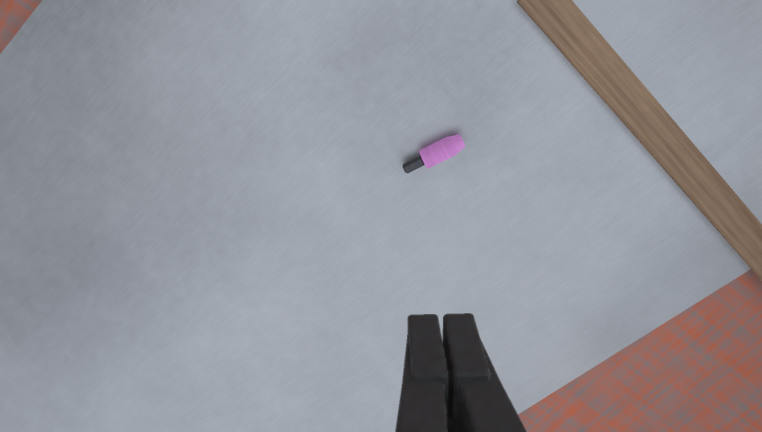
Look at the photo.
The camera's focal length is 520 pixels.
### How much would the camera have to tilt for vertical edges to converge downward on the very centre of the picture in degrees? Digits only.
21

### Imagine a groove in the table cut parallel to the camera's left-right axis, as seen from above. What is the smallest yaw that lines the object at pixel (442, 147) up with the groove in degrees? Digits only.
28

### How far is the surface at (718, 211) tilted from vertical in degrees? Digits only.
90

